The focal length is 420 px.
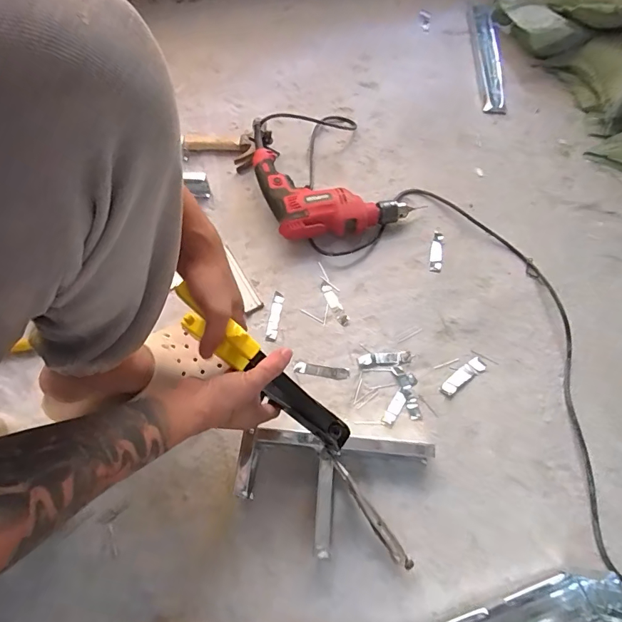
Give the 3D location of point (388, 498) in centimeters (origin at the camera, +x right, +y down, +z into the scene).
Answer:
(10.2, 24.7, 55.2)

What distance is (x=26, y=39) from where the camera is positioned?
171mm

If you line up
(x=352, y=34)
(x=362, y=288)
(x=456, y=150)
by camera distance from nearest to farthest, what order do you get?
(x=362, y=288), (x=456, y=150), (x=352, y=34)

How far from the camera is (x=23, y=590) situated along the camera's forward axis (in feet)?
1.62

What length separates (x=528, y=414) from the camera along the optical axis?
608 mm

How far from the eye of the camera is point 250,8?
1169 mm

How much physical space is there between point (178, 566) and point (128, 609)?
0.221 ft

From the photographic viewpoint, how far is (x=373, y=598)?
1.674ft

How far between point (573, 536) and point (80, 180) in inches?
25.93

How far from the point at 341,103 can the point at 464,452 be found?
2.521 ft

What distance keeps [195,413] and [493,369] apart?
0.46 m

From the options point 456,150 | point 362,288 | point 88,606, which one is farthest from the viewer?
point 456,150

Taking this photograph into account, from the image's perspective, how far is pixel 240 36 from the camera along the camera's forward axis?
1.09 metres

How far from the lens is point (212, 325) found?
1.349 ft

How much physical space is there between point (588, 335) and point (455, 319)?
0.674 ft

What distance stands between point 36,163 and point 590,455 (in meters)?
0.70

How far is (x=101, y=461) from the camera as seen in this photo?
0.31 metres

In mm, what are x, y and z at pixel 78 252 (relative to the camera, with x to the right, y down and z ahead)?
(-130, -33, 236)

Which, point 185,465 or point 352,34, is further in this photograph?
point 352,34

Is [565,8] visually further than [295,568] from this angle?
Yes

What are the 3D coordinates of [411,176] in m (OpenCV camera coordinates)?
(0.196, -0.263, 0.823)

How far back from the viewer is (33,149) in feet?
0.64
